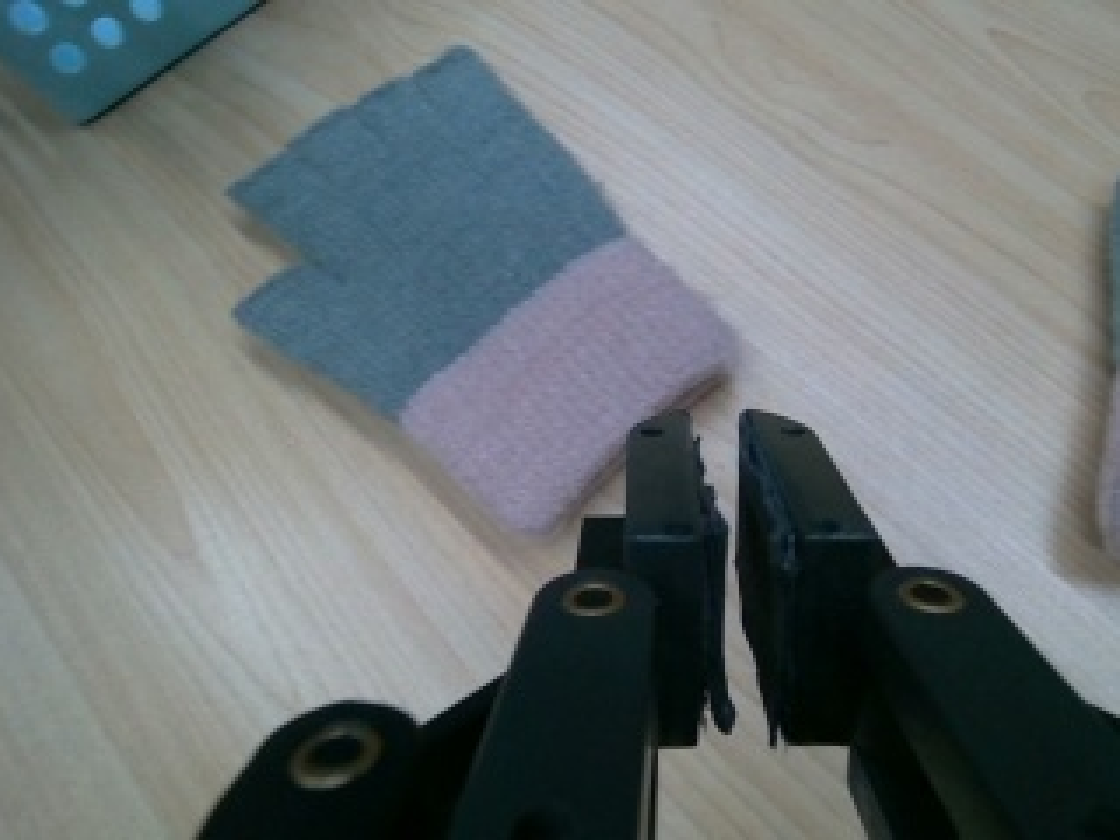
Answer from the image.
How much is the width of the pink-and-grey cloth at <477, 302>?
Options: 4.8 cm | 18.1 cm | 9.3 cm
9.3 cm
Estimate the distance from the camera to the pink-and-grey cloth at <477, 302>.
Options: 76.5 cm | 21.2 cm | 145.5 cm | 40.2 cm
21.2 cm
